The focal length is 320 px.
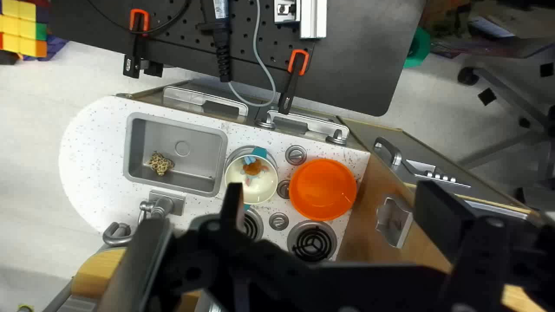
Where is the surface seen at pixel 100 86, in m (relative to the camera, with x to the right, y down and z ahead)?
(-0.740, -0.293, 1.340)

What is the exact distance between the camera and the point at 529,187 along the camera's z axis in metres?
0.975

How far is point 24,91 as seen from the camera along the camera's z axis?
1.357m

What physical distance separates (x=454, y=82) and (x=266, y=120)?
34.83 inches

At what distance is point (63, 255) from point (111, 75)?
38.20 inches

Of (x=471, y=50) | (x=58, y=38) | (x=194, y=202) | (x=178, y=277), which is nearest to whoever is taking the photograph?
(x=178, y=277)

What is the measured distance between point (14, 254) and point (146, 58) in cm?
169.4

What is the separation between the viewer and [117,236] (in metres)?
0.840

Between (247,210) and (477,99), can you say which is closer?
(247,210)

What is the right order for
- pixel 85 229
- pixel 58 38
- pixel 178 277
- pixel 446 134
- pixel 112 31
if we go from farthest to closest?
pixel 85 229 → pixel 446 134 → pixel 58 38 → pixel 112 31 → pixel 178 277

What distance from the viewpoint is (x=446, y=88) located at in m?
1.274

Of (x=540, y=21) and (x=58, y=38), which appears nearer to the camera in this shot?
(x=540, y=21)

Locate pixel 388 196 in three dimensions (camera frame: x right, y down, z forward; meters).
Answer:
(0.208, 0.076, 0.591)

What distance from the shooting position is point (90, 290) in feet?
2.298

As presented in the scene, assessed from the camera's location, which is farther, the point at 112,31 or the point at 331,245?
the point at 331,245

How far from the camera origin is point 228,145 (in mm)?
796

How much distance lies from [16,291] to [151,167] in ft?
4.835

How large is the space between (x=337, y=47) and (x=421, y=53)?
0.661 meters

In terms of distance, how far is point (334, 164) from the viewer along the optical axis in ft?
2.464

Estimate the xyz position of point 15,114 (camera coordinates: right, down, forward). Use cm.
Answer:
(-114.1, -18.3, 139.0)

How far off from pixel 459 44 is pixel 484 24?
137 millimetres

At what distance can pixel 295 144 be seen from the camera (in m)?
0.787

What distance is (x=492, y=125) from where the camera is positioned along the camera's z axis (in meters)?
1.307
